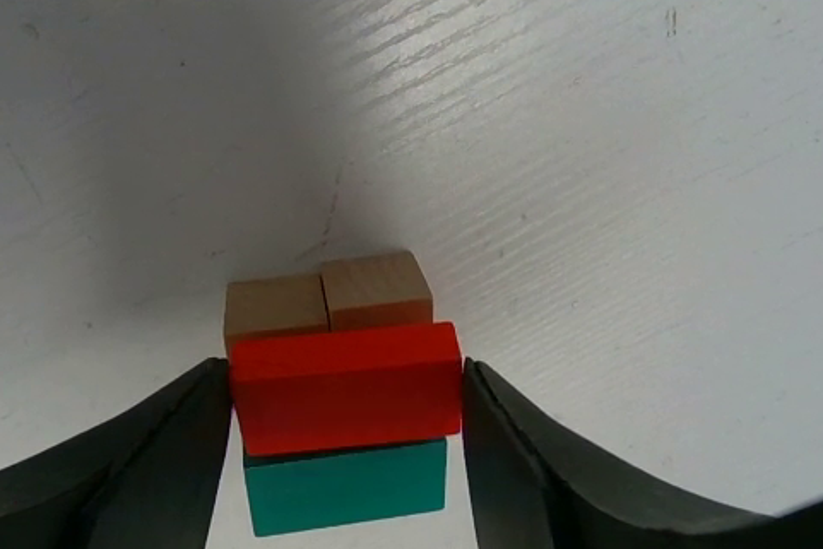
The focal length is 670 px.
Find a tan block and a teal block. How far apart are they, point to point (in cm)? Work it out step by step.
Tan block: pixel (382, 289), depth ≈ 16.1 cm
Teal block: pixel (298, 493), depth ≈ 16.3 cm
Difference across the image ≈ 5.4 cm
Depth difference = 16.3 - 16.1 = 0.2 cm
Total distance = sqrt(difference across the image^2 + depth difference^2) = sqrt(5.4^2 + 0.2^2) = 5.4 cm
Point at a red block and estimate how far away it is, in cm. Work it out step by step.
Position in the image: (363, 387)
Edge pixels: (342, 333), (353, 447)
Size in pixels = sqrt((353 - 342)^2 + (447 - 333)^2) = 115 px
Actual size ≈ 2.7 cm
Depth = focal length * actual size / size in pixels = 670 * 2.7 / 115 = 15.7 cm
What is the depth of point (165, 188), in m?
0.159
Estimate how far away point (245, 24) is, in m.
0.144
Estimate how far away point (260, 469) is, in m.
0.158
